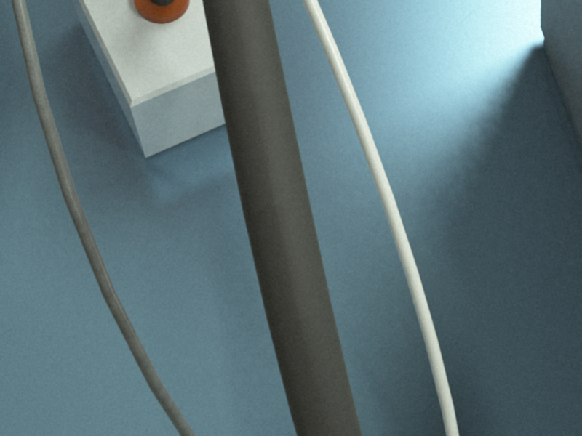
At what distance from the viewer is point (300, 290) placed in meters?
0.20

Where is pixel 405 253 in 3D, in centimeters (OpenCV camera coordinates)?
(4.3, 1.3, 39.1)

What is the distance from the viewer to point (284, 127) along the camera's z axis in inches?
7.97

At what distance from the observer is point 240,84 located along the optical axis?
202mm

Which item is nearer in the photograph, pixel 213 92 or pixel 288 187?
pixel 288 187

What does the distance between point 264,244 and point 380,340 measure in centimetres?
31.2

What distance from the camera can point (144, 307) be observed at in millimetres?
510

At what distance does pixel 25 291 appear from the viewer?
513 mm

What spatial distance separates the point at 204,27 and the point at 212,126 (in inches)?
2.43

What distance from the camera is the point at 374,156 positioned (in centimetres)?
38.3

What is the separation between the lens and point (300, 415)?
21.1 cm

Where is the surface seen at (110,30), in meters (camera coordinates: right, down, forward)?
(-0.085, -0.088, 0.494)

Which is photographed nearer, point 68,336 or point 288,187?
point 288,187

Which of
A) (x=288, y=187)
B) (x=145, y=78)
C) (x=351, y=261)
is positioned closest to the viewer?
(x=288, y=187)

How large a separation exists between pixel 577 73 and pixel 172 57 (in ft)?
0.62

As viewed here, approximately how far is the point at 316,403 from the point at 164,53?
0.31 metres

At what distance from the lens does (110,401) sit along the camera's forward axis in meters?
0.49

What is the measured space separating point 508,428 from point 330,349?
1.008ft

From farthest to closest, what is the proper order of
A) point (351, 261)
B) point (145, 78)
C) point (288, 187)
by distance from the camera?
point (351, 261)
point (145, 78)
point (288, 187)

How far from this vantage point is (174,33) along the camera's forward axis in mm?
494

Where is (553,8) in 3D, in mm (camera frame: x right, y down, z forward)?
(125, -100, 499)

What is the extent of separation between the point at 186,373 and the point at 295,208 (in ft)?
1.02
